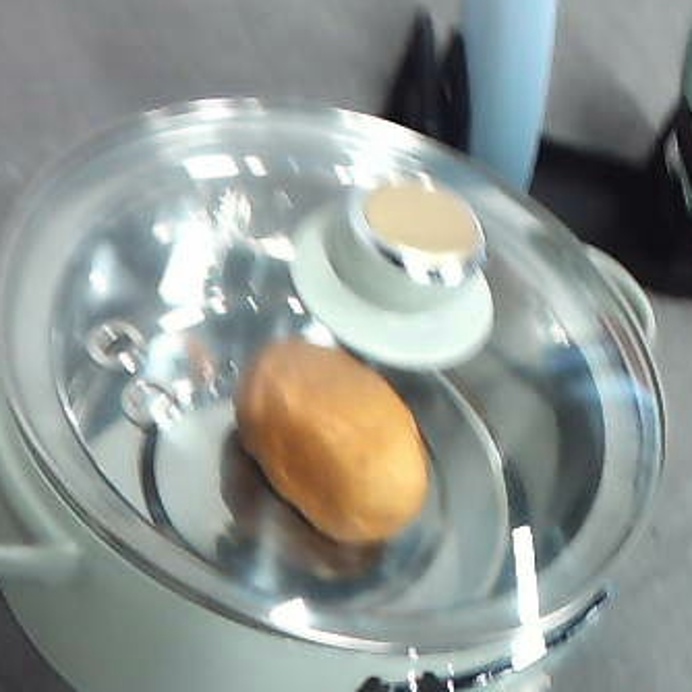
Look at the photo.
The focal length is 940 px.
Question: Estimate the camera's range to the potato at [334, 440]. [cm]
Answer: Roughly 36cm from the viewpoint.

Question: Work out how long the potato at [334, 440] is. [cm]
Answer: I make the potato at [334, 440] about 9cm.

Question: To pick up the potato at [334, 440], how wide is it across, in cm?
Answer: It's about 6cm across.

